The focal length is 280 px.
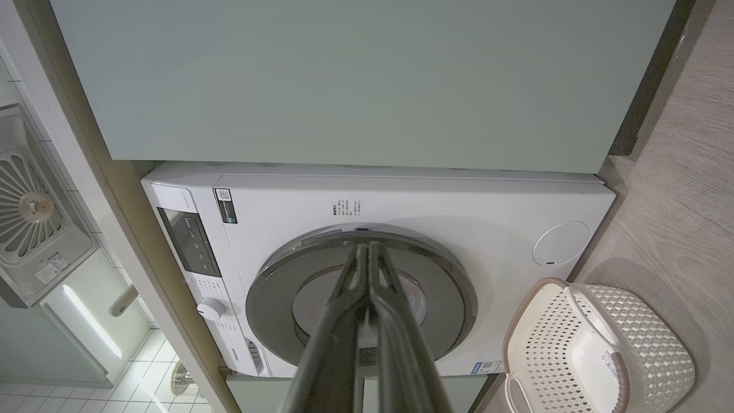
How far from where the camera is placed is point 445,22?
339mm

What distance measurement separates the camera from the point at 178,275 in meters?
0.585

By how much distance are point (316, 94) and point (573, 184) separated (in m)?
0.463

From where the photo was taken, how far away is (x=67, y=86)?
0.375 meters

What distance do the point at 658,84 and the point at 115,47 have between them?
79.6cm

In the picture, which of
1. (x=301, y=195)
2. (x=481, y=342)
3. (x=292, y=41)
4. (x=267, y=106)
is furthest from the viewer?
(x=481, y=342)

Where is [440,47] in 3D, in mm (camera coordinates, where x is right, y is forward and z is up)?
(96, 353, 203)

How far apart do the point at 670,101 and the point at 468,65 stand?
1.142ft

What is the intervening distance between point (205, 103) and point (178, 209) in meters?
0.211

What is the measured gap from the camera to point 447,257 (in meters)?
0.500

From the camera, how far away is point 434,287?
1.784 ft

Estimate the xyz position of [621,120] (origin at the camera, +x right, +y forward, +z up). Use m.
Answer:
(0.393, 0.413, 0.132)

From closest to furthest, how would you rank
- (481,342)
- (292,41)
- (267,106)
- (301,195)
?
1. (292,41)
2. (267,106)
3. (301,195)
4. (481,342)

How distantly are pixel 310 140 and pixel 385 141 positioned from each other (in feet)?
0.358

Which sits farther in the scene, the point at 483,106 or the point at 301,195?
the point at 301,195

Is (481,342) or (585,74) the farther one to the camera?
(481,342)

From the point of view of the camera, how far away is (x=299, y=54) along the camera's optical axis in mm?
351

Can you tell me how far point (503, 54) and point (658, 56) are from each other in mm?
245

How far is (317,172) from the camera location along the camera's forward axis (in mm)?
467

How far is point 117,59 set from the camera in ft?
1.161

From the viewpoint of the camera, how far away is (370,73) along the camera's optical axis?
36.6 centimetres

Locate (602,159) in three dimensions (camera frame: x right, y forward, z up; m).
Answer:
(0.387, 0.444, 0.078)

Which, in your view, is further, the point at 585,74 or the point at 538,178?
the point at 538,178
